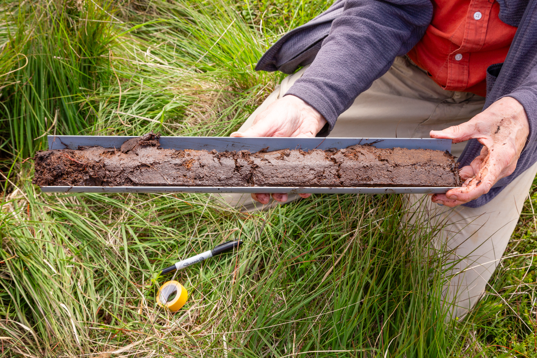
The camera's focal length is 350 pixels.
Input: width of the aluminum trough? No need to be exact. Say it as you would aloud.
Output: Six centimetres
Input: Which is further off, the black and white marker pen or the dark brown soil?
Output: The black and white marker pen
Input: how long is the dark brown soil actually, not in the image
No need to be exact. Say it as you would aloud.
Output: Fifty centimetres
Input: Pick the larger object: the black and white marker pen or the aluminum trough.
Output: The aluminum trough
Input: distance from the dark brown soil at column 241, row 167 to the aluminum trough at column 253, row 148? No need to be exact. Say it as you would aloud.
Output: Three centimetres
